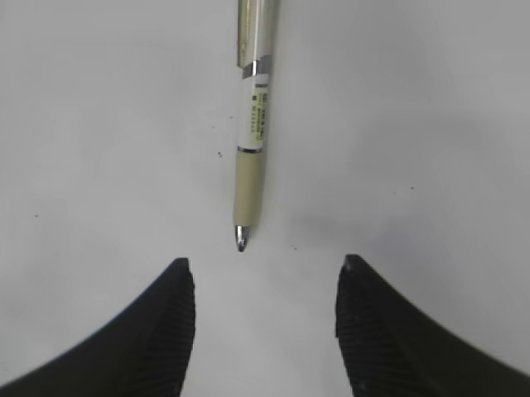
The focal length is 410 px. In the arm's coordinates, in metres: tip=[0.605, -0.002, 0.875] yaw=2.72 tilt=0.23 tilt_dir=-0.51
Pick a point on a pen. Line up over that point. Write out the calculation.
Pen: pixel (257, 12)
Spot straight below the gripper: (298, 169)
Error right in the picture ≈ -0.022 m
Error up in the picture ≈ 0.069 m
Picture right, in the arm's axes = (cos(yaw), sin(yaw)) = (cos(2.72), sin(2.72)) = (-0.912, 0.409)
Picture up, in the arm's axes = (-sin(yaw), cos(yaw)) = (-0.409, -0.912)
Move = error right · picture right + error up · picture up = -0.022 · (-0.912, 0.409) + 0.069 · (-0.409, -0.912) = (-0.008, -0.072) m
Goal = tip + move = (0.605, -0.002) + (-0.008, -0.072) = (0.597, -0.074) m
Distance to move = √((-0.008)² + (-0.072)²) = 0.072 m
Lined up before moving (within 0.02 m)? 0.072 ≥ 0.02, so no
